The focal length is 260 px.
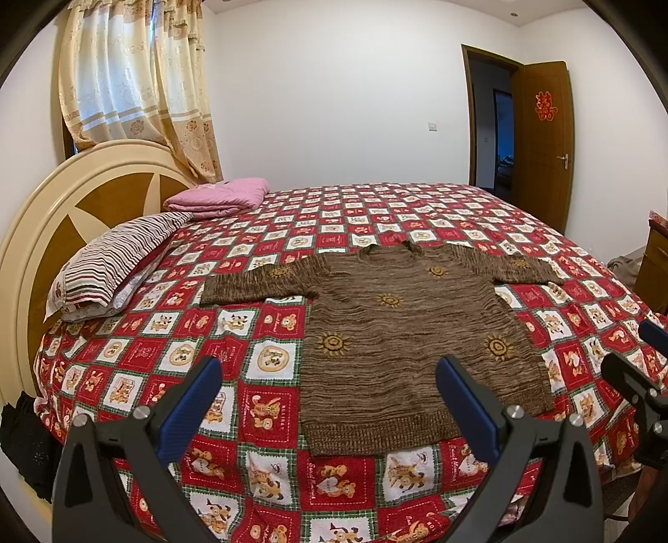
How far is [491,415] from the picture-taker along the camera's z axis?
63 mm

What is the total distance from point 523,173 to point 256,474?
341.4cm

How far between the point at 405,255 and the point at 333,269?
0.652 feet

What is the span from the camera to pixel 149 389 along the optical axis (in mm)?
312

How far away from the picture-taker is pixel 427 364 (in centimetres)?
33.8

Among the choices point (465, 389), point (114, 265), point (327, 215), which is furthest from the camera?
point (327, 215)

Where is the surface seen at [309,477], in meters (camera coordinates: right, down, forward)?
(-0.020, 0.231, 0.244)

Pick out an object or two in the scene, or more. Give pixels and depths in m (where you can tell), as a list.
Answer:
- open brown door (542, 142)
- small brown knit sweater (400, 334): 0.390 m
- striped pillow (112, 263): 0.477 m
- round headboard (83, 201)
- folded pink blanket (221, 199): 1.135 m

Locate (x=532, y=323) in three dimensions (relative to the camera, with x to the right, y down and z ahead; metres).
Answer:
(0.392, 0.073, 0.363)

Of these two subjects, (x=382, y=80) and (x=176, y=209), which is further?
(x=382, y=80)

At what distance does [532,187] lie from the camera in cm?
201.3

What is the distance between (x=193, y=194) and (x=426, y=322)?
50.58 inches

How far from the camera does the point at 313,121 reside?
189.8 centimetres

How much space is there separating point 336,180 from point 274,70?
47.60 inches

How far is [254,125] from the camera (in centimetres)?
184.4

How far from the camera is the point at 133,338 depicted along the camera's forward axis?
0.411 metres

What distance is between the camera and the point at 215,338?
420 mm

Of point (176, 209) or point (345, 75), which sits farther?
point (345, 75)
